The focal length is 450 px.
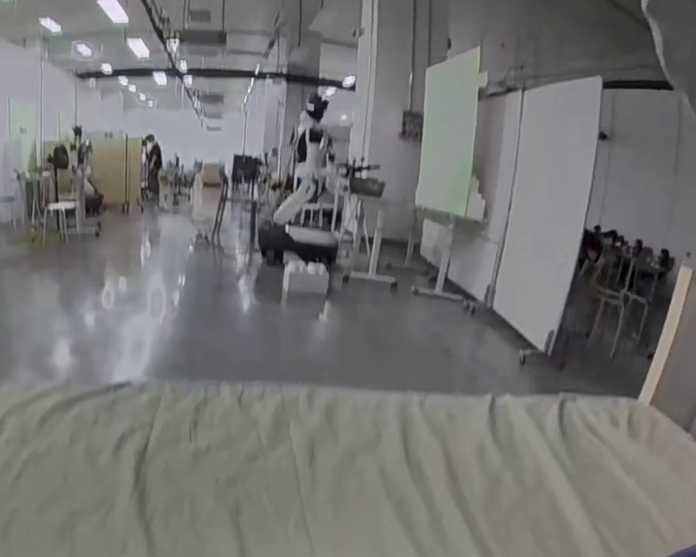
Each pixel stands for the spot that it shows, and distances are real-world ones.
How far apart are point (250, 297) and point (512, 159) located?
90.23 inches

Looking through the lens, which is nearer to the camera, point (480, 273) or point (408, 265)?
point (480, 273)

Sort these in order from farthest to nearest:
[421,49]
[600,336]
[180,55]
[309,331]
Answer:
[180,55] → [421,49] → [600,336] → [309,331]

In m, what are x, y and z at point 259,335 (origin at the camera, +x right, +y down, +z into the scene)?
(-0.489, 0.313, 2.478)

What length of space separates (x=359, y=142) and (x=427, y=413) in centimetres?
551.7

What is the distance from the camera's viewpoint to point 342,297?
3.461m

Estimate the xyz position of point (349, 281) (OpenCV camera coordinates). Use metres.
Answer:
(0.018, 0.022, 3.957)

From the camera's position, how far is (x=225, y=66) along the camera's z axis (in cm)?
677.8

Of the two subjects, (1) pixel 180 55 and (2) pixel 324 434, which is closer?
(2) pixel 324 434

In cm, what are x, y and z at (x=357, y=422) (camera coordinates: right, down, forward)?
(2.2, 23.7, 73.6)

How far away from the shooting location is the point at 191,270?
3700 mm

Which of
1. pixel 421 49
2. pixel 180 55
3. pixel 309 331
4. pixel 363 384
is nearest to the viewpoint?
pixel 363 384

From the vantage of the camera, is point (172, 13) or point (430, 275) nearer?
point (430, 275)

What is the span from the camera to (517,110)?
3.380m

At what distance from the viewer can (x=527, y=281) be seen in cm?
313.7

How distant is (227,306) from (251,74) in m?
5.155

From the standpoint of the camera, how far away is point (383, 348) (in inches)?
100.45

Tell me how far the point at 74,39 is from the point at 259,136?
11.162 feet

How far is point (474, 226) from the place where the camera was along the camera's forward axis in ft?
13.239

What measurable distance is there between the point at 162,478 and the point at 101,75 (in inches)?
292.63

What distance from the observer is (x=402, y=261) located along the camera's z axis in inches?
197.85

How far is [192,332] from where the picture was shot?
2385 millimetres

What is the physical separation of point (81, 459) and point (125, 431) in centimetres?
9.1
